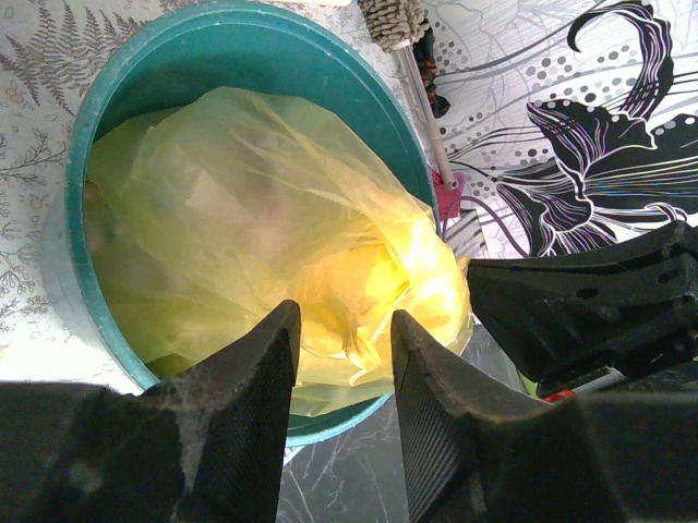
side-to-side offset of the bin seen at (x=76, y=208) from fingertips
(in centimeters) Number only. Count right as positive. -10.2
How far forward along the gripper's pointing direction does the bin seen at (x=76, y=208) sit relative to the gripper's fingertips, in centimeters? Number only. 3.3
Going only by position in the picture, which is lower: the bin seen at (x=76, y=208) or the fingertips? the fingertips
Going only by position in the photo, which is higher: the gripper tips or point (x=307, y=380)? the gripper tips
